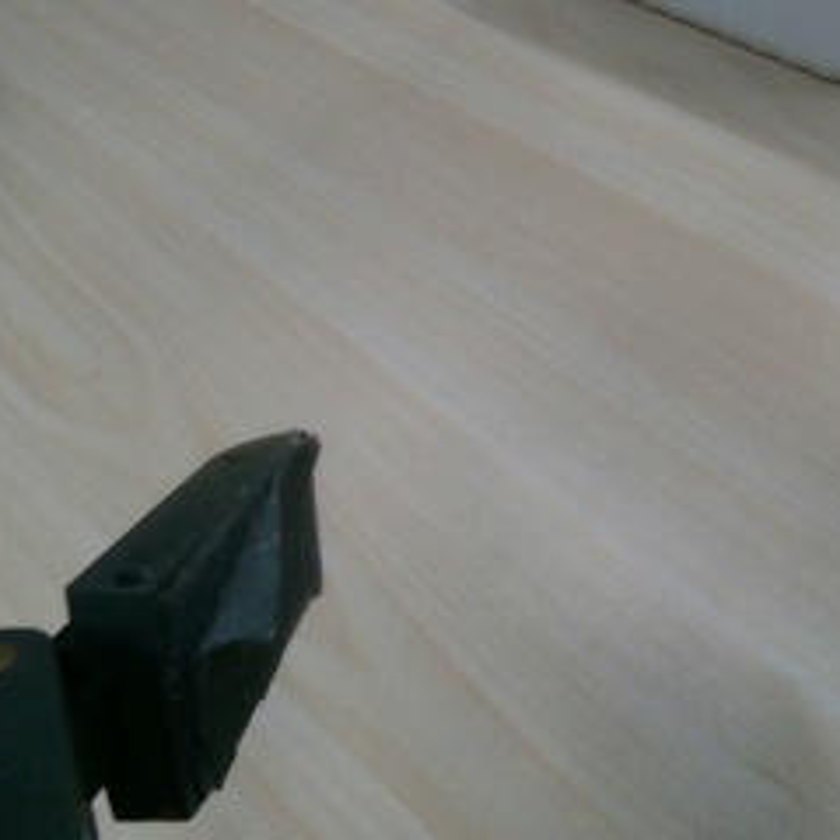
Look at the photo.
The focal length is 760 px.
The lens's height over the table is fourteen centimetres.
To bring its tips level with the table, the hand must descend four centimetres.
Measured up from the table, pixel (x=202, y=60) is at zero centimetres.
